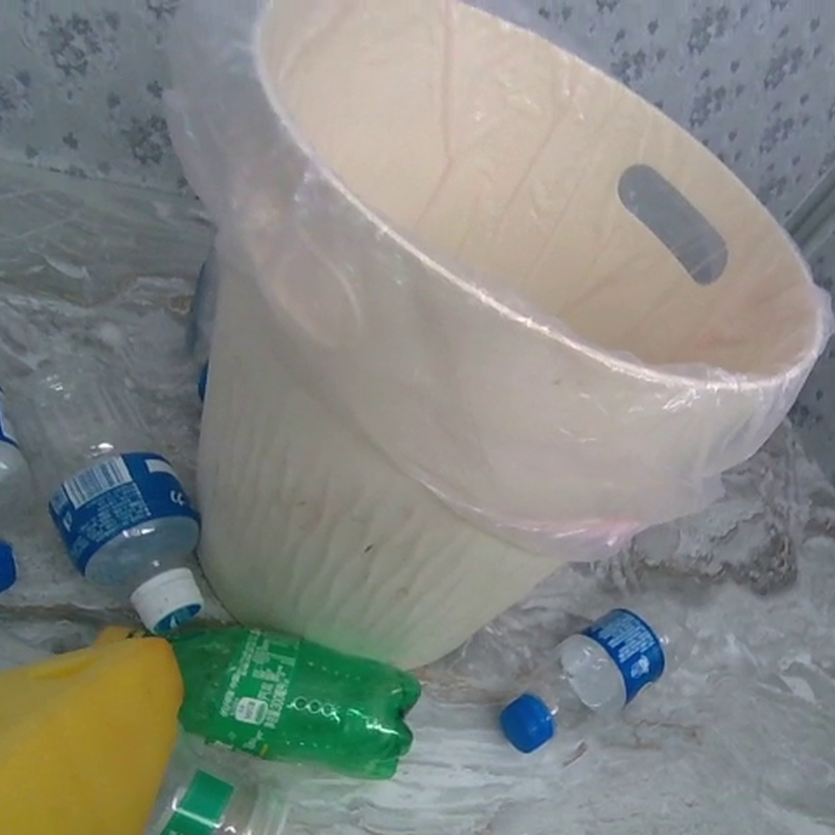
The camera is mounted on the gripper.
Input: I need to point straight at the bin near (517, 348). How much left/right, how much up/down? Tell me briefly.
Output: Approximately 0 millimetres right and 5 millimetres up.
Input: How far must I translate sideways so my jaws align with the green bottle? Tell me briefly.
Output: Roughly 109 millimetres left.
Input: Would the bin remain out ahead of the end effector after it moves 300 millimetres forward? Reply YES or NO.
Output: NO.
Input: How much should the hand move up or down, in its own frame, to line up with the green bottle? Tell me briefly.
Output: Looks like 193 millimetres down.
